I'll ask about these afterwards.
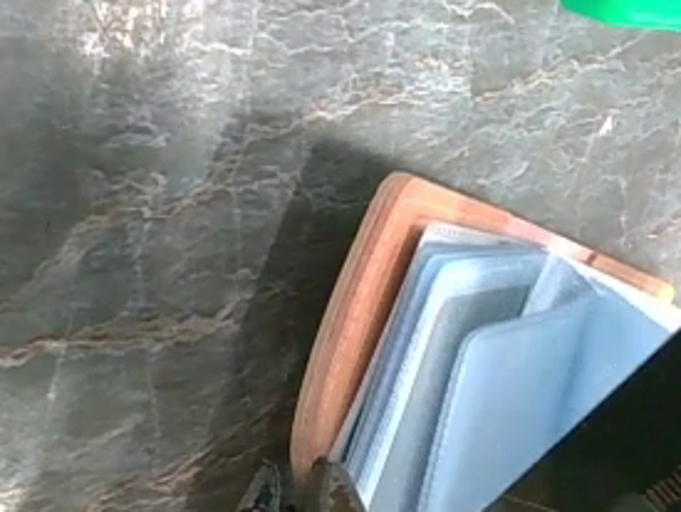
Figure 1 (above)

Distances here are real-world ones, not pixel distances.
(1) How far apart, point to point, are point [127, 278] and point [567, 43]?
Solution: Approximately 100 millimetres
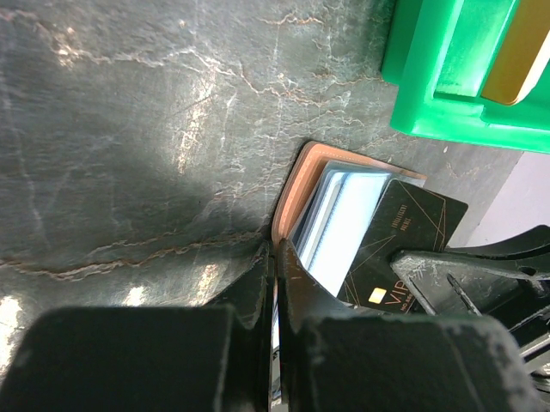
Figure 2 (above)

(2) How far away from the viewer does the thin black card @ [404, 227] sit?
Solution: Approximately 202 millimetres
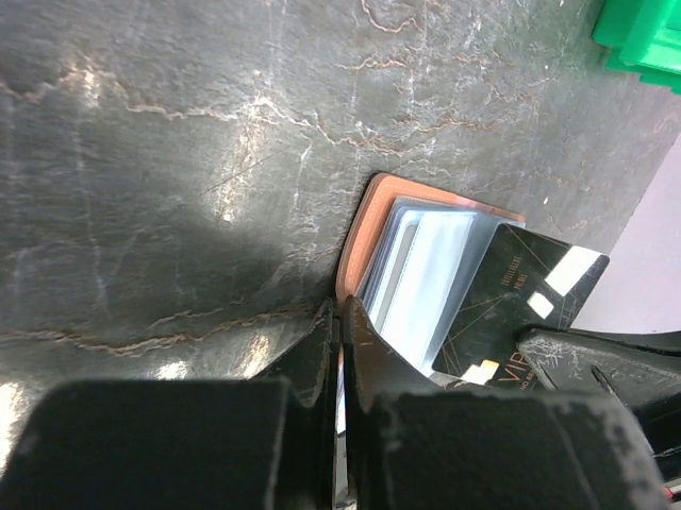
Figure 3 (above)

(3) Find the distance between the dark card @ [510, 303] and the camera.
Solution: Approximately 199 millimetres
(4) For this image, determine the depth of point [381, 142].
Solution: Approximately 131 millimetres
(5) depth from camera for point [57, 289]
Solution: Approximately 81 millimetres
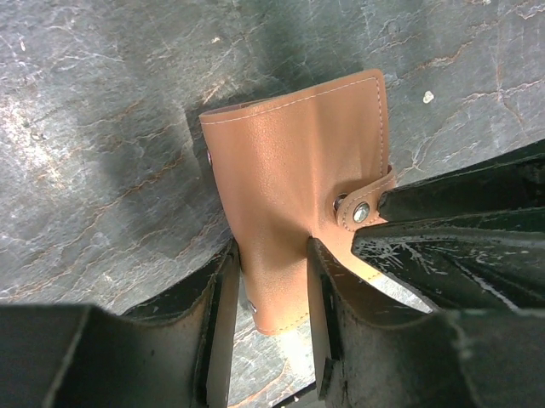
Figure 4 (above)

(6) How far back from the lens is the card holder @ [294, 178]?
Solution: Approximately 130 millimetres
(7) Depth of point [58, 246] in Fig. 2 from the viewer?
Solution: Approximately 84 millimetres
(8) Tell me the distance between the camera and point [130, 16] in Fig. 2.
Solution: Approximately 71 millimetres
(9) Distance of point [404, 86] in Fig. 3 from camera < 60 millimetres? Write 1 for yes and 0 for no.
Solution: 0
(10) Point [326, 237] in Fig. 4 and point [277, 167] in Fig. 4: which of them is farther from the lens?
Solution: Point [326, 237] in Fig. 4
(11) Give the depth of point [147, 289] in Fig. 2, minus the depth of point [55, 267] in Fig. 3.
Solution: 33 millimetres
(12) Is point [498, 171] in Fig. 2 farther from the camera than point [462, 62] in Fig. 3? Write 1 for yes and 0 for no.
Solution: 1
